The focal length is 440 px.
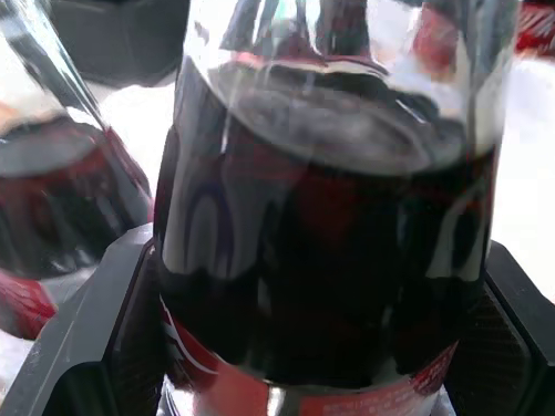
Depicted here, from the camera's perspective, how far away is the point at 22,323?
118 millimetres

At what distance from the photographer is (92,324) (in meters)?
0.061

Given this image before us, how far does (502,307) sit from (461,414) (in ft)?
0.068

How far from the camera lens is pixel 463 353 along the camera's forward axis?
0.242ft

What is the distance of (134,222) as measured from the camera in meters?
0.126

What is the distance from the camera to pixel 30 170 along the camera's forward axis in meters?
0.104

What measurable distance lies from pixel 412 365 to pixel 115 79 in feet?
1.338

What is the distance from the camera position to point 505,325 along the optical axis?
0.065 metres

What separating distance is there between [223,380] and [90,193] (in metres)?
0.072

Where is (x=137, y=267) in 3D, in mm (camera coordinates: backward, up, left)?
(-72, -10, 23)

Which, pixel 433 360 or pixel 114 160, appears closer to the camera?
pixel 433 360

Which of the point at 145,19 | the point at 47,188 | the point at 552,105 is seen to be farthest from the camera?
the point at 145,19

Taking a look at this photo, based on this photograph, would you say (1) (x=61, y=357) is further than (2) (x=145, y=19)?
No

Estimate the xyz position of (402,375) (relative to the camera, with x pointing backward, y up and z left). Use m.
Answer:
(-0.062, -0.023, -0.017)

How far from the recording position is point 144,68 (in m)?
0.390

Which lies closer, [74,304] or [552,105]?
[74,304]

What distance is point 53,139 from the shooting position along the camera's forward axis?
0.107m

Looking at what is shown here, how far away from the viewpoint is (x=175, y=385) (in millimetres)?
74

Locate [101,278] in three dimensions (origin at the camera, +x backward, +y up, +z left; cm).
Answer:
(-6.9, -1.1, 2.8)

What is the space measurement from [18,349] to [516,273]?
0.117 metres

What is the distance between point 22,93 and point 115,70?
32.3 centimetres

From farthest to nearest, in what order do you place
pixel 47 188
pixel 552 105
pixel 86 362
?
pixel 552 105 > pixel 47 188 > pixel 86 362

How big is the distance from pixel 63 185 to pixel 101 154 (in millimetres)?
14
